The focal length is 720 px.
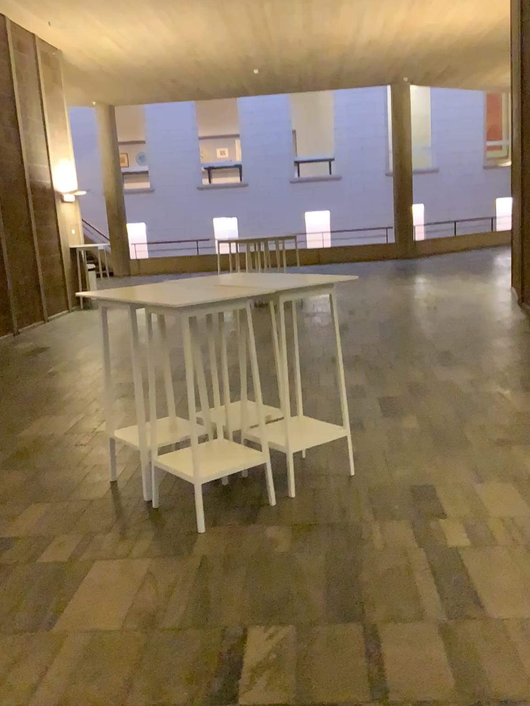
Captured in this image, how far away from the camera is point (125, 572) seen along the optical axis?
3.26 m

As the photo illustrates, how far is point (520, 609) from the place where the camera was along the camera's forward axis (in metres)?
2.73

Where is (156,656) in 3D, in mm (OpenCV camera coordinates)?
(-390, 1091, 2617)

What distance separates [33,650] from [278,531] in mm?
1274

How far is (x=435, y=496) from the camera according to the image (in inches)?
150

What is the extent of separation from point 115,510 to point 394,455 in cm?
170

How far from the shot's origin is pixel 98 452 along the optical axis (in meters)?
4.94

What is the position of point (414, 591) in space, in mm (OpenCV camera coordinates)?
(601, 960, 2904)

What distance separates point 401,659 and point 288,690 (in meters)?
0.41

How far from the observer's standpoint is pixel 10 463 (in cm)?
485

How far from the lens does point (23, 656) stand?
8.81ft

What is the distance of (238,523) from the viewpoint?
3683mm

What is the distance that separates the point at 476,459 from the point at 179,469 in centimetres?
181

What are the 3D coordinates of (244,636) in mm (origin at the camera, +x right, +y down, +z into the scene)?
(-75, 1052, 2699)

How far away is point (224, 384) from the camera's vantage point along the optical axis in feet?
13.9

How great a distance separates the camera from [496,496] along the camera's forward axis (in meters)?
3.73
